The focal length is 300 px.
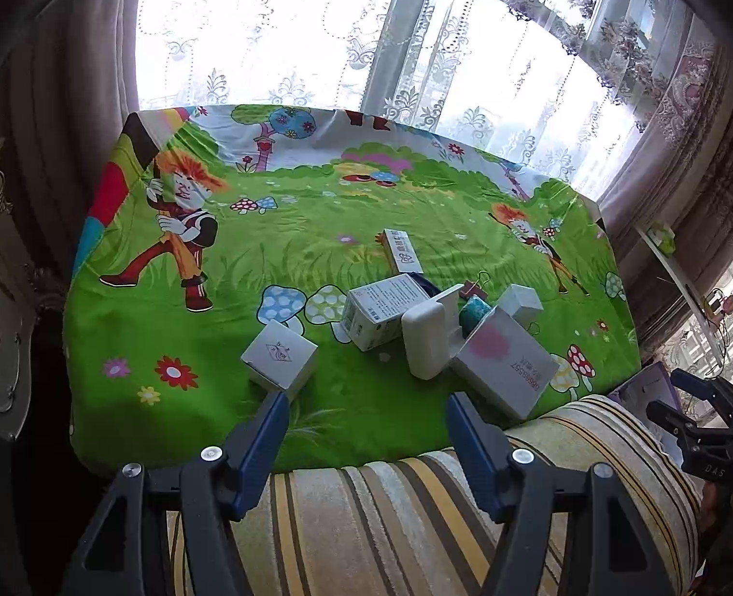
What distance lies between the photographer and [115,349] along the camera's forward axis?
0.165 metres

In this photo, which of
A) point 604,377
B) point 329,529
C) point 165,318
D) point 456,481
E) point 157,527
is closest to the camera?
point 157,527

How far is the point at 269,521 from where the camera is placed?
0.117 metres

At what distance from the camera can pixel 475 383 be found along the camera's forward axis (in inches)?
9.46

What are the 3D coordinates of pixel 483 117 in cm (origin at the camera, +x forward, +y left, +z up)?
(64.5, -30.9, 48.5)

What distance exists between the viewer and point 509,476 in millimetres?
65

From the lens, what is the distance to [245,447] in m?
0.076

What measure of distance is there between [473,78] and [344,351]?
740mm

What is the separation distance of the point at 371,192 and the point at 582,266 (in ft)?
1.444

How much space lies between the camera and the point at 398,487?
0.483ft

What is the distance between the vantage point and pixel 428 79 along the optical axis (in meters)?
0.570

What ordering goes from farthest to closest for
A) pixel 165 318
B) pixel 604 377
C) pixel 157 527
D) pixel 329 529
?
pixel 604 377
pixel 165 318
pixel 329 529
pixel 157 527

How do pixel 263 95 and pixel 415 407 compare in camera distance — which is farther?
pixel 263 95

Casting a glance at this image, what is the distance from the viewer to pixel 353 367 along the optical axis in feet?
0.803

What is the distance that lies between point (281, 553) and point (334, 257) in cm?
28.3

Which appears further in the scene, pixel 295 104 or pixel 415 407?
pixel 295 104

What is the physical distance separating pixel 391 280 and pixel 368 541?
0.685ft

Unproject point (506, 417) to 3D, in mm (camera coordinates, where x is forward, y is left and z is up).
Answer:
(237, -130, -109)

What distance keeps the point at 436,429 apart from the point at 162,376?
0.221 m

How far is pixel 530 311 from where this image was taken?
29.7 cm

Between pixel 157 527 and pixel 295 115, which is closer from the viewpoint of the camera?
pixel 157 527

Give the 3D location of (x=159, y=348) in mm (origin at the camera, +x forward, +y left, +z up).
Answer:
(192, 163, -37)

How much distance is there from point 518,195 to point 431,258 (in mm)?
437
